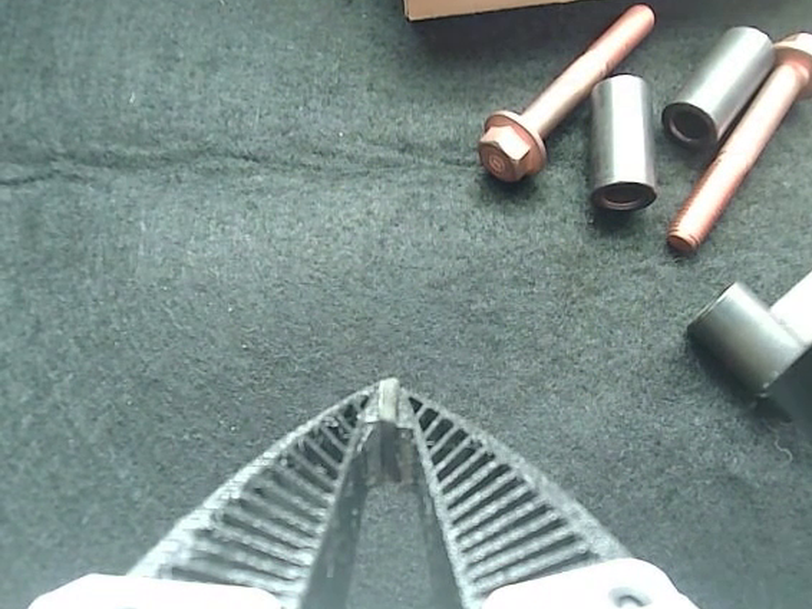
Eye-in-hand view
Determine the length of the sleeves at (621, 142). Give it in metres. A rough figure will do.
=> ~0.04 m
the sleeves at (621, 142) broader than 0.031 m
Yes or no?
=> No
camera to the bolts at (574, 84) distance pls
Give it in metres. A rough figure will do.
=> ~0.18 m
